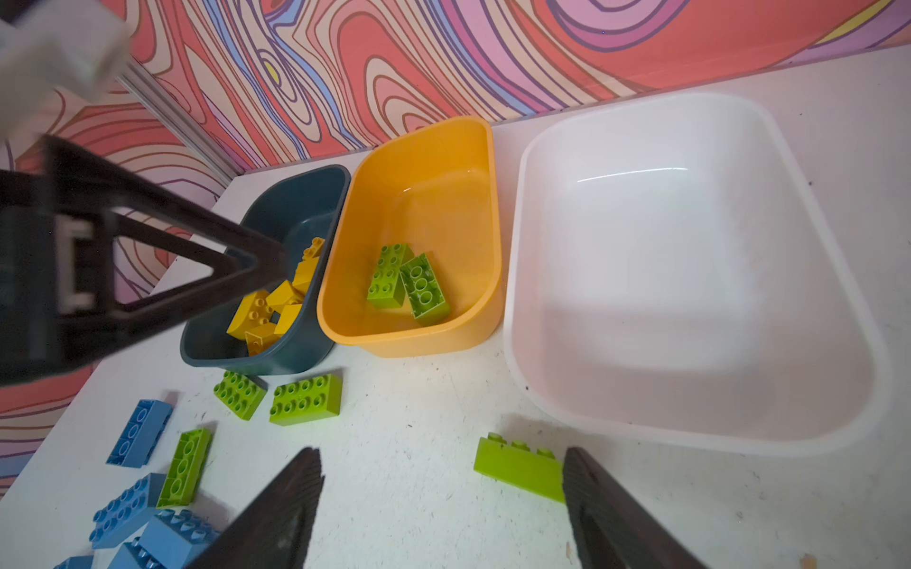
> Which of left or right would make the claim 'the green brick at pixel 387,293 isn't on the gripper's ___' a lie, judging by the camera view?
left
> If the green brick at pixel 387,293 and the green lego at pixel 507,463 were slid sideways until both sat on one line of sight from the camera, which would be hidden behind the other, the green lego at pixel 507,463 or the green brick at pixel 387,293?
the green brick
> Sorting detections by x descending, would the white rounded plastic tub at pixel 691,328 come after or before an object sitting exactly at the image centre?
before
